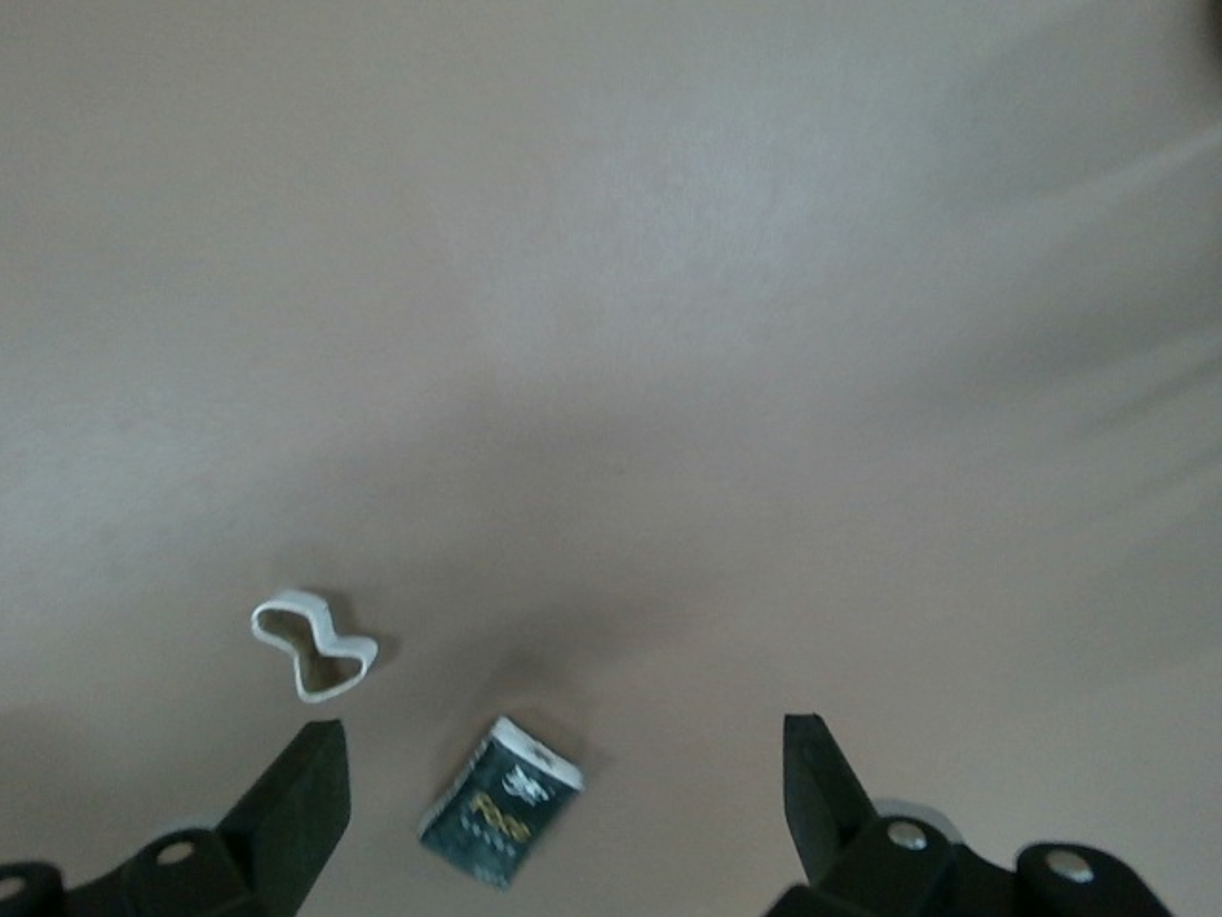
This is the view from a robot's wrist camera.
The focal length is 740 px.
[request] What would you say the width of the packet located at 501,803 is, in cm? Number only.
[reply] 5.5
